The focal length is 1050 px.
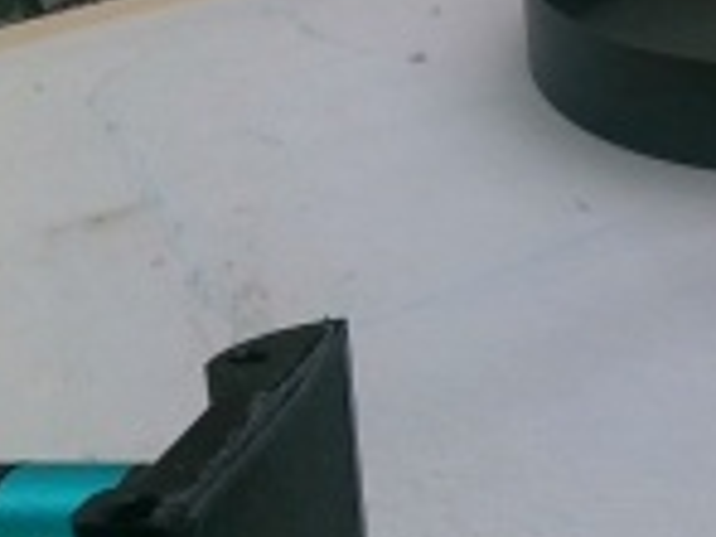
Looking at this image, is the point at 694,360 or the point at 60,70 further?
the point at 60,70

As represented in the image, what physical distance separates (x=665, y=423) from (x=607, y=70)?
10.8cm

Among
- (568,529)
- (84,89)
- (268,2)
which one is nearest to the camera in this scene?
(568,529)

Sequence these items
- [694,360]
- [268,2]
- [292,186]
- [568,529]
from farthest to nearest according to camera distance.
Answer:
[268,2], [292,186], [694,360], [568,529]

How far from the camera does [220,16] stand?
393mm

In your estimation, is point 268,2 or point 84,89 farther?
point 268,2

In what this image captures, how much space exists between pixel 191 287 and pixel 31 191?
0.242ft

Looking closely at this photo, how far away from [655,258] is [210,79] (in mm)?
170

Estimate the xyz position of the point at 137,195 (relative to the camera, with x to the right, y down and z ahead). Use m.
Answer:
(-0.055, -0.018, 0.304)

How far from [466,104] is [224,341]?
0.112 meters

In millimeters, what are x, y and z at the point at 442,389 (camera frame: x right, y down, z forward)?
(18, 25, 218)

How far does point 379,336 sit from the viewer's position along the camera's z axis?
0.236 m

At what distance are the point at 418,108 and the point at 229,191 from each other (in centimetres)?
6.0

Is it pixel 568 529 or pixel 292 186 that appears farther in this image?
pixel 292 186

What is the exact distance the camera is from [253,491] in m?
0.083

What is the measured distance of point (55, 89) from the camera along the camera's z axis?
0.366 metres

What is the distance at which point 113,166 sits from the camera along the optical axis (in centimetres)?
31.9

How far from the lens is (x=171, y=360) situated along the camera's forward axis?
24.4 centimetres

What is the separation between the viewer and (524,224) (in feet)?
0.851

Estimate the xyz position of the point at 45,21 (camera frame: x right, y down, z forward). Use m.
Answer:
(-0.104, -0.085, 0.415)

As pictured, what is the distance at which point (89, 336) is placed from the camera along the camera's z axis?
0.257 m

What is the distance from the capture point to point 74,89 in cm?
36.4

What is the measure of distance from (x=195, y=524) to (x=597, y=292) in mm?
172
